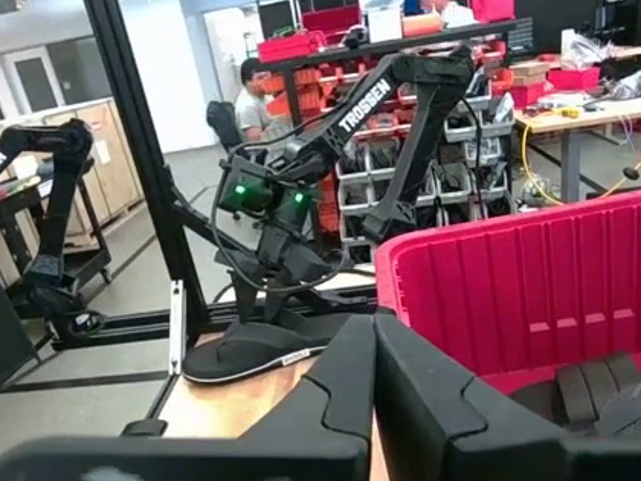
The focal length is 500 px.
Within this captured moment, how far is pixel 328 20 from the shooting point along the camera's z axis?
329.6 centimetres

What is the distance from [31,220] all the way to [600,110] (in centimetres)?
302.8

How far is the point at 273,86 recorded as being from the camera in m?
2.599

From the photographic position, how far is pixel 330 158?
0.689 m

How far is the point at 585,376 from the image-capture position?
0.488 metres

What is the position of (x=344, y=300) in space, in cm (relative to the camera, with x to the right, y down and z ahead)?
(3.9, 10.0, 81.9)

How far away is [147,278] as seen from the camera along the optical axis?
3.157m

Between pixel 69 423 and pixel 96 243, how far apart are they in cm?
160.3

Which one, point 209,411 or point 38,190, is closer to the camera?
point 209,411

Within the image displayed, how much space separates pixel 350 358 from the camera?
80 millimetres

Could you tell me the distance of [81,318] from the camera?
88.3cm

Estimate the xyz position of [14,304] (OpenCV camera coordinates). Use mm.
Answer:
(-1666, 349, 2643)

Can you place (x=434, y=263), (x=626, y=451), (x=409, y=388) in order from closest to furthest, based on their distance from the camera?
(x=626, y=451), (x=409, y=388), (x=434, y=263)

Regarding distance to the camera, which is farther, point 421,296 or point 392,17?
point 392,17

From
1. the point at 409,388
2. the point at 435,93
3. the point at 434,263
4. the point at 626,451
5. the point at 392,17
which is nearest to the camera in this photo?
the point at 626,451

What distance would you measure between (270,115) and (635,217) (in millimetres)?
2361

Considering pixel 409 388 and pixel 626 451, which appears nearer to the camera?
pixel 626 451

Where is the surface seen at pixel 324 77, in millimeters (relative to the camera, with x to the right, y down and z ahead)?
(17, -792, 2397)

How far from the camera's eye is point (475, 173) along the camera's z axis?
7.544 feet

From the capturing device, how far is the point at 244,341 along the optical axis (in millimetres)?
702

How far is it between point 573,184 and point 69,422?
2655mm

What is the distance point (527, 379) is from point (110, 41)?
27.97 inches

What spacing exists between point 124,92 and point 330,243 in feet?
7.156
